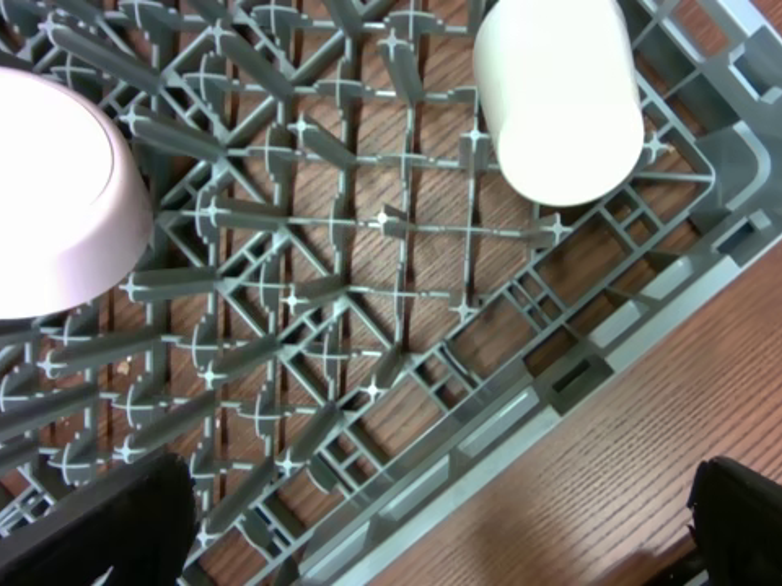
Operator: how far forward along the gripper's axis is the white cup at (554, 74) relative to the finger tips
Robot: Approx. 14.6 centimeters.
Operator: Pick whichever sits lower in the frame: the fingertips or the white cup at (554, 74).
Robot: The fingertips.
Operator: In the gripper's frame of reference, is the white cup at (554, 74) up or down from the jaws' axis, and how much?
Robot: 6.3 centimeters up.
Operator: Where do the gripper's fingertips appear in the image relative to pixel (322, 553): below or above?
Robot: Above.
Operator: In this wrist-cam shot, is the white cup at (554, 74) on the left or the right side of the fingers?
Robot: Right.
